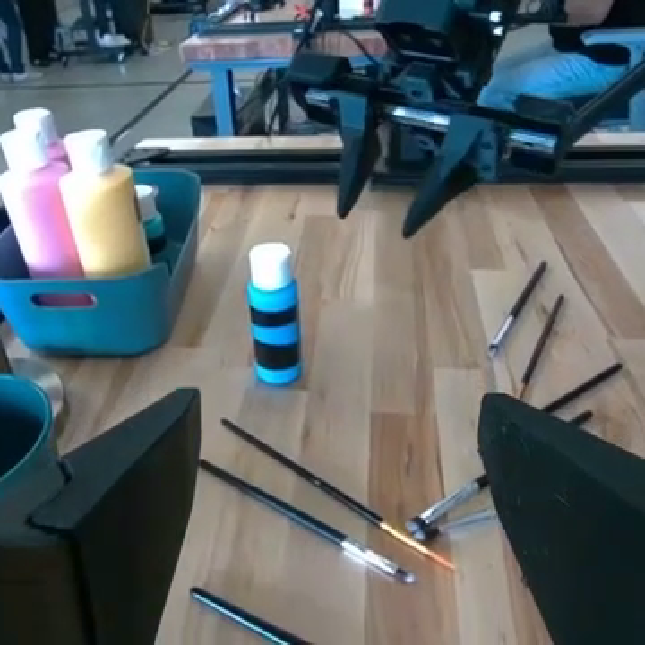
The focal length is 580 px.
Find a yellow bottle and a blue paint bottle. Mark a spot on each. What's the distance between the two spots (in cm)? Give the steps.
Yellow bottle: at (97, 187), depth ~ 38.5 cm
Blue paint bottle: at (273, 289), depth ~ 37.3 cm
Difference in the image plane ~ 13.6 cm
Depth difference = 38.5 - 37.3 = 1.2 cm
Total distance = sqrt(difference in the image plane**2 + depth difference**2) = sqrt(13.6**2 + 1.2**2) = 13.7 cm
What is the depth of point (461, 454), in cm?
35.5
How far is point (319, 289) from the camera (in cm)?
52.2
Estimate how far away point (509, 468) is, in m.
0.094
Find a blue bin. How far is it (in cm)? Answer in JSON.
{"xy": [117, 325], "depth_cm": 42.7}
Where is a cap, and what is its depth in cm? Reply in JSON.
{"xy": [25, 151], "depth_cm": 39.2}
